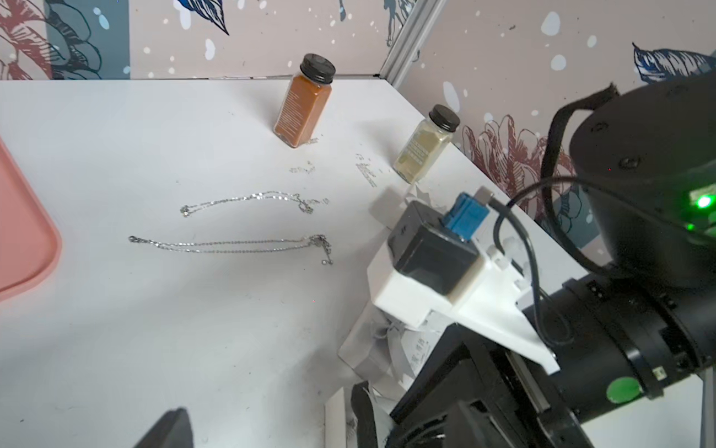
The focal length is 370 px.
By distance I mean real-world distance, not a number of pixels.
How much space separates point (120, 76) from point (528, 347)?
20.49 inches

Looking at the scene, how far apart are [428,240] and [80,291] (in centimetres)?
25.4

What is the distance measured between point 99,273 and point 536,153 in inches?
28.39

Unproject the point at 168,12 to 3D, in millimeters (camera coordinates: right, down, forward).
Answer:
(-242, -252, 442)

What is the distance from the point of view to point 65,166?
310 millimetres

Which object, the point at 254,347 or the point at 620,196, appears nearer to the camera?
the point at 620,196

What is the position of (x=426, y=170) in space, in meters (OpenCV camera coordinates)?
(0.099, -0.077, 0.575)

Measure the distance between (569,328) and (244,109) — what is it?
0.443 meters

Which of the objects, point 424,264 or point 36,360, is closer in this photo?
point 424,264

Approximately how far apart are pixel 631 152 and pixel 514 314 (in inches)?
3.25

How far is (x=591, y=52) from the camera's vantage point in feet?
2.098

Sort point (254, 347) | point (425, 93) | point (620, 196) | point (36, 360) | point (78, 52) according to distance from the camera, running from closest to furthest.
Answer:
1. point (620, 196)
2. point (36, 360)
3. point (254, 347)
4. point (78, 52)
5. point (425, 93)

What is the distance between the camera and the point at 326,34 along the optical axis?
2.173ft

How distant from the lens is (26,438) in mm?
194

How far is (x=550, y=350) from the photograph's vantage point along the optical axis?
194 millimetres

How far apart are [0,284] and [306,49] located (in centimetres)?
56.0

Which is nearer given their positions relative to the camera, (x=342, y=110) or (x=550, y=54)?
(x=342, y=110)

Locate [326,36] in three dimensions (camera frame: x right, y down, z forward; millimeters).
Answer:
(-60, -320, 665)

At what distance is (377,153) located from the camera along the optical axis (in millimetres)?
589

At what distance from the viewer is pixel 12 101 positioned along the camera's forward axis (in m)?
0.323

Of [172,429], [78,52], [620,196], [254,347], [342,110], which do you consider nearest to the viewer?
[172,429]

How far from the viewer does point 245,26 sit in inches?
21.12

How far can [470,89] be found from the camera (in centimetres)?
77.4
